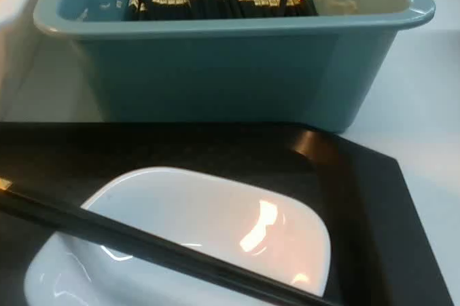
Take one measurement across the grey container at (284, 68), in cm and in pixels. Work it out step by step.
True size ~ 18.8 cm
Edges: (68, 39), (393, 39)
Size in pixels = 393 - 68 = 325 px
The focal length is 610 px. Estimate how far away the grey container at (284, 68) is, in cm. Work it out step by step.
Distance = focal length * true size / size in pixels = 610 * 18.8 / 325 = 35.3 cm
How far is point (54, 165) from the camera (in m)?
0.384
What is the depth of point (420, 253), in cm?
30.6
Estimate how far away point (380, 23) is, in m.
0.350
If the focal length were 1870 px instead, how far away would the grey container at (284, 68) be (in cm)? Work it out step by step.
Distance = focal length * true size / size in pixels = 1870 * 18.8 / 325 = 108.2 cm
